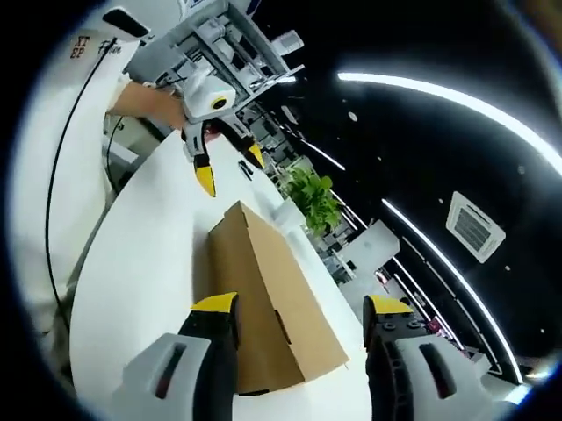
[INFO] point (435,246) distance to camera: 3.01 m.
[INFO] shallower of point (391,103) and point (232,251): Point (232,251).
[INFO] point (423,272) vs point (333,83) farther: Point (423,272).
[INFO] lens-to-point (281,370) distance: 0.13 m.
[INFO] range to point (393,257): 4.71 m.
